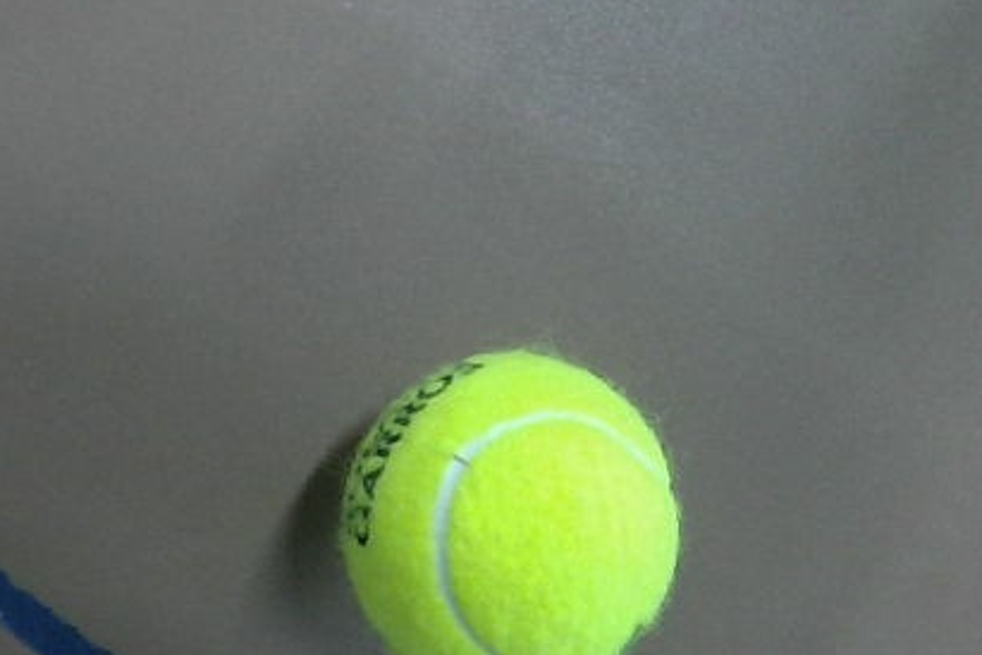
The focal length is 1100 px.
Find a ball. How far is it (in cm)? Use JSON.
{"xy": [510, 507], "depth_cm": 19.7}
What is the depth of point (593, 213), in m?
0.266
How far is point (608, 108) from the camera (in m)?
0.268
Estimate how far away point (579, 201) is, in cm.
26.6
